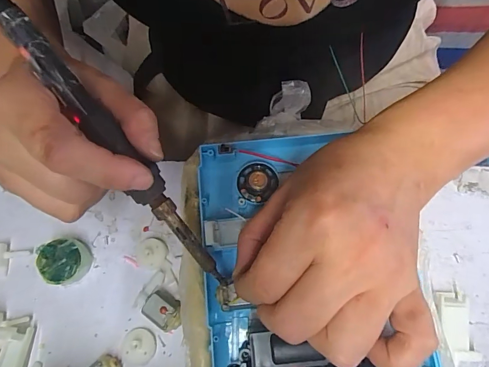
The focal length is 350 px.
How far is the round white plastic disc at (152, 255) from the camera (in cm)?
26.4
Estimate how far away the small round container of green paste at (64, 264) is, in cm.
25.8
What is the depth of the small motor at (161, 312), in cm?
24.5
